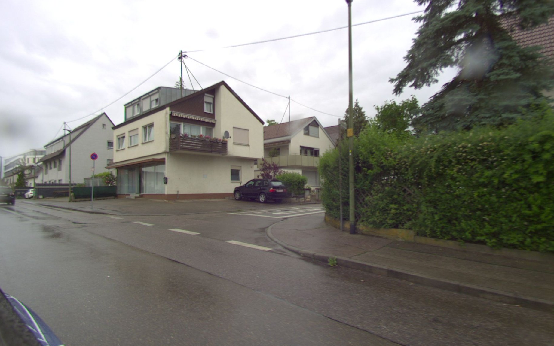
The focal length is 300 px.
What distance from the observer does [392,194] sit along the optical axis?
707 centimetres

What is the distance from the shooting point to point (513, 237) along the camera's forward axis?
544 centimetres

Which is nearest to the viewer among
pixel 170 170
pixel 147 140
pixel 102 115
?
pixel 170 170

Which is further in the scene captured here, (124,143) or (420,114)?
(124,143)

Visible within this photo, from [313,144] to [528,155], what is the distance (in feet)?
101

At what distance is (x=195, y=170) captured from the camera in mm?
23500

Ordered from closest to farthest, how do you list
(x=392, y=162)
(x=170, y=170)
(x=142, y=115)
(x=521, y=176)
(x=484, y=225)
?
(x=521, y=176) → (x=484, y=225) → (x=392, y=162) → (x=170, y=170) → (x=142, y=115)

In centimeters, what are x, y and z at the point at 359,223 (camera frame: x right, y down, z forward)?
(216, 129, 788)

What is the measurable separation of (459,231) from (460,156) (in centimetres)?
144

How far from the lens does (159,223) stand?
12125 millimetres

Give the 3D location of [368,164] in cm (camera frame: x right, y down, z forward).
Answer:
(235, -22, 774)

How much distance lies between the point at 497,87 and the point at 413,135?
6.69 feet

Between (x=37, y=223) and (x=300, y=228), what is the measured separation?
1620 cm

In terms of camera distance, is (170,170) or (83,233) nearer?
(83,233)

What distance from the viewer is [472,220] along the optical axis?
5.91 meters

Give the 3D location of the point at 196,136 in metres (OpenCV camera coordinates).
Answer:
(-6.52, -2.86, 24.05)

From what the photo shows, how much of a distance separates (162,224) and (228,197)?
1402cm

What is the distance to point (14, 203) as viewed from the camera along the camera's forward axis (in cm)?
2489

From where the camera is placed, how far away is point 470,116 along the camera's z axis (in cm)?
717

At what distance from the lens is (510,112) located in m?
6.56

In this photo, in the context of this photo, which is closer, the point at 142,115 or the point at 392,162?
the point at 392,162

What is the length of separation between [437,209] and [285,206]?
15291 millimetres

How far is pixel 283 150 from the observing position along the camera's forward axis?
115 ft
